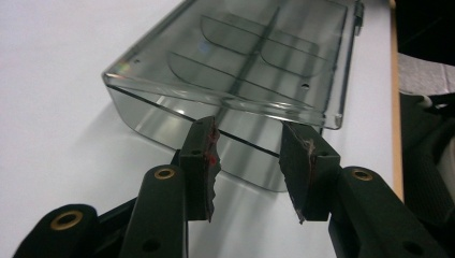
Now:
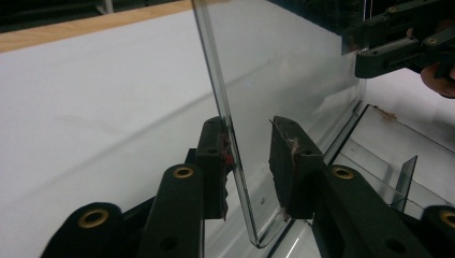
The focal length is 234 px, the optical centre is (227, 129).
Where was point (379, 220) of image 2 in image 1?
on the gripper
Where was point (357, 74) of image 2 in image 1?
moved
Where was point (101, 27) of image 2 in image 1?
out of view
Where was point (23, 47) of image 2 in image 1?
out of view
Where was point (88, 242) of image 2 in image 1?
on the gripper
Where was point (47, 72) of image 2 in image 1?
out of view
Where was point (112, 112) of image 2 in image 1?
out of view
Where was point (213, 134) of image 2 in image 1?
on the gripper
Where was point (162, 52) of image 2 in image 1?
out of view
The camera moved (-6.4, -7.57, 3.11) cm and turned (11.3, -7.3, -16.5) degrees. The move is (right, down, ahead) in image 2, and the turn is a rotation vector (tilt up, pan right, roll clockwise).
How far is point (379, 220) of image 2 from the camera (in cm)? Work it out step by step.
Match in image 1: it moves with the camera, so can't triangulate
Depth by eye ≈ 5.3 cm
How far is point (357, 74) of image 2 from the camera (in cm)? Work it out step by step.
Match in image 1: it moved, so can't triangulate
Depth by eye ≈ 18.9 cm
